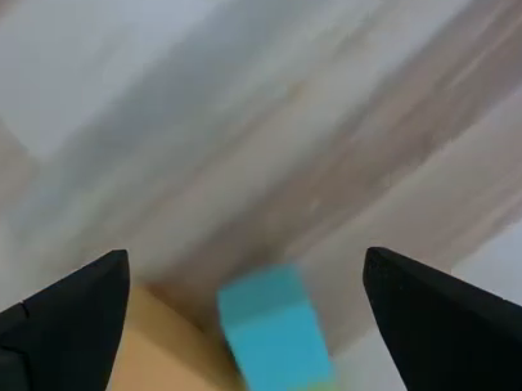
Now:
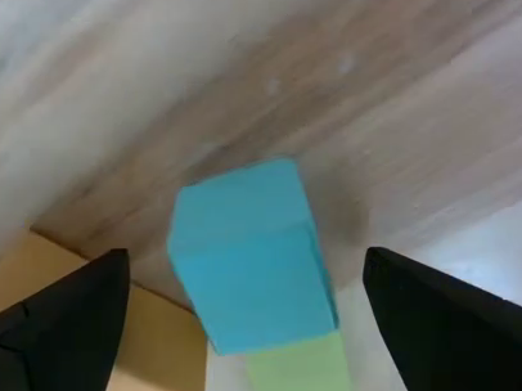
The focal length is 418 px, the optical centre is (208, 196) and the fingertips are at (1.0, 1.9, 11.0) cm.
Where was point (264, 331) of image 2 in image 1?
[289, 375]
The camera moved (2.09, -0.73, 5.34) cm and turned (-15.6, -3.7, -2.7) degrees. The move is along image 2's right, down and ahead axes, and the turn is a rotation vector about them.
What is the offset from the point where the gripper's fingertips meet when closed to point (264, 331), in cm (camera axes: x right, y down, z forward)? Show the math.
In image 1: (289, 375)
Lens distortion: small
Corrected for the turn = (289, 375) rotated by (15.6, 3.7, 2.7) degrees = (305, 257)
Parallax in y = 257 - 331 = -74 px
Pixels from centre = 257 - 196 = 61 px
Depth = (focal length · move down - pixels from centre · move ahead) / parallax = (418 · (-0.73) - 61 · 5.34) / (-74) = (-305.14 - 325.74) / (-74) = -630.88 / (-74) = 8.5 cm
Right of the camera = (x - centre x) · depth / focal length = (264 - 208) · 8.5 / 418 = 1.1 cm
Down from the camera = (y - centre y) · depth / focal length = (331 - 196) · 8.5 / 418 = 2.7 cm
From the fingertips = (right, down, depth) - fingertips = (1.1, 2.7, 8.5) - (1.0, 1.9, 11.0) = (0.1, 0.8, -2.5) cm
If I closed now, would that point be between the fingertips? maybe
